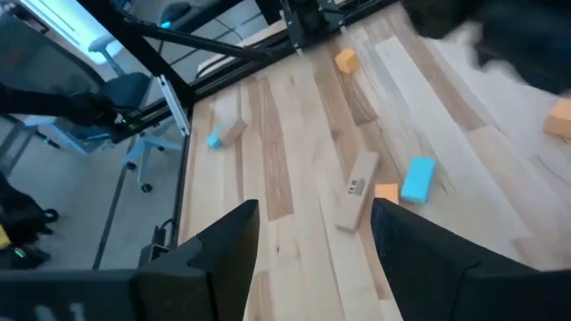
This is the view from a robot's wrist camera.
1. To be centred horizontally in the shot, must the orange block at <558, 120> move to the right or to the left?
Left
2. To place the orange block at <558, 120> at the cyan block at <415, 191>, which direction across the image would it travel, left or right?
Left
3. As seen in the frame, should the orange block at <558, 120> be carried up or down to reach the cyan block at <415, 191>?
Down
